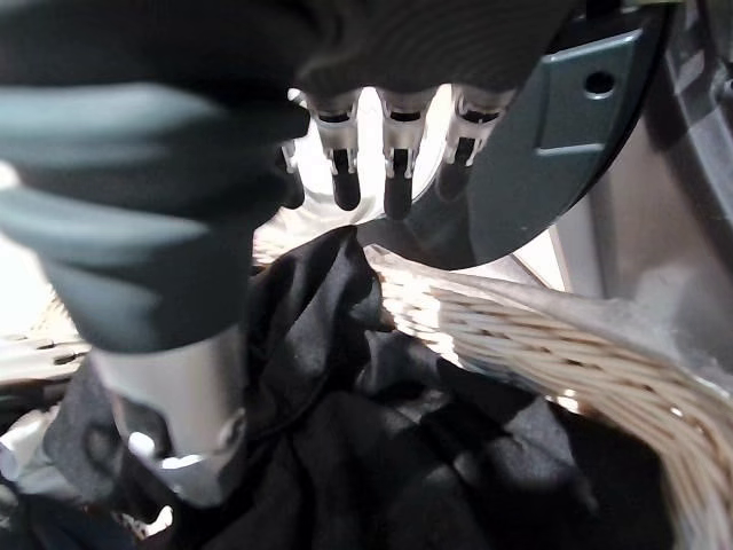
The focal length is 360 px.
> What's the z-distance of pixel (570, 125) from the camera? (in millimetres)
183
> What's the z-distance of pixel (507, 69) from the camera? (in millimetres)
78
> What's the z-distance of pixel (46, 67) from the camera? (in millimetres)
39
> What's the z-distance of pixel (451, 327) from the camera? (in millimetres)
162
